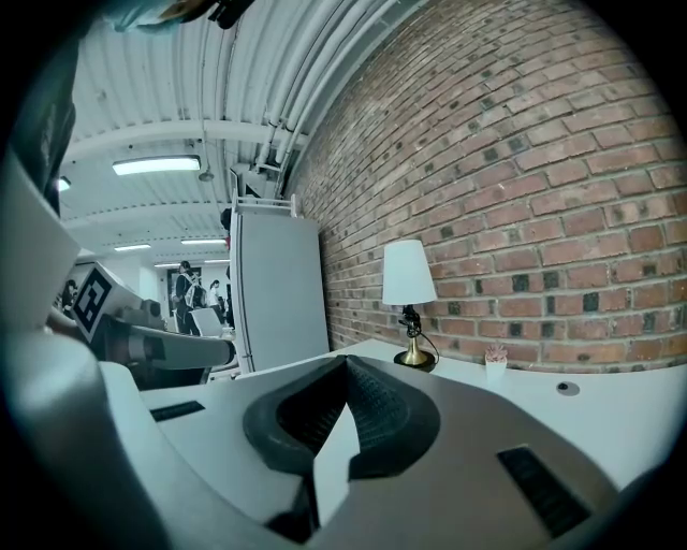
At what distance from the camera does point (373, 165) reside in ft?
2.254

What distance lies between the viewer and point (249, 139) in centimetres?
131.2

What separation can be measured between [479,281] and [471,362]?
0.803 feet

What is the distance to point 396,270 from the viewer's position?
0.432 m

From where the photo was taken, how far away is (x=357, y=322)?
0.871 meters

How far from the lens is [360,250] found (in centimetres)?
82.1

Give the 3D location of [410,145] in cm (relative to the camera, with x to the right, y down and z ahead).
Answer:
(24.5, -51.0, 50.5)

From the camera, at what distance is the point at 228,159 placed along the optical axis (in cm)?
169.5

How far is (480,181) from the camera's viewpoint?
337 millimetres

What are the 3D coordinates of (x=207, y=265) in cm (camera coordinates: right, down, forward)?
(-307.8, -24.0, 292.2)

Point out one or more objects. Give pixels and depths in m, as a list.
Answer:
- lamp (409, 297): 0.404 m

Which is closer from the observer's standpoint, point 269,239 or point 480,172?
point 480,172

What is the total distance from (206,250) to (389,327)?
162.40 inches

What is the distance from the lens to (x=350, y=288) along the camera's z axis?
0.914 m

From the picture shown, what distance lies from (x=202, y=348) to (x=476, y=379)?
0.547 metres

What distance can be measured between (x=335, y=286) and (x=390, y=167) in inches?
29.48

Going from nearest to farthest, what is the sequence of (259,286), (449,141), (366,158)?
(449,141) < (366,158) < (259,286)

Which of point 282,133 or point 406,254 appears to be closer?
point 406,254
